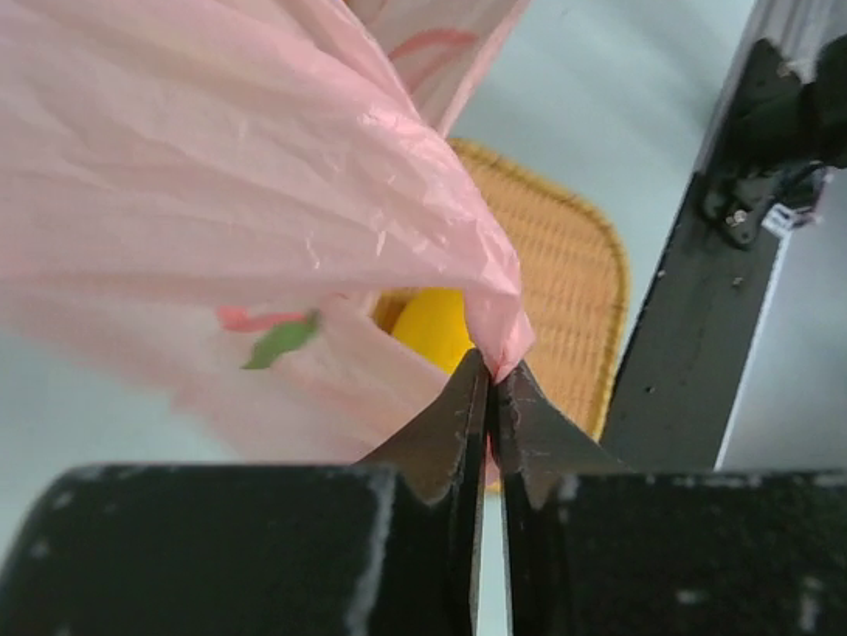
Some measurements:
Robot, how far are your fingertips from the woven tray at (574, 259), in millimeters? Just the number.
272
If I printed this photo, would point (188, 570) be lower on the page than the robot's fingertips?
yes
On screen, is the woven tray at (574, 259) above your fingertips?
yes
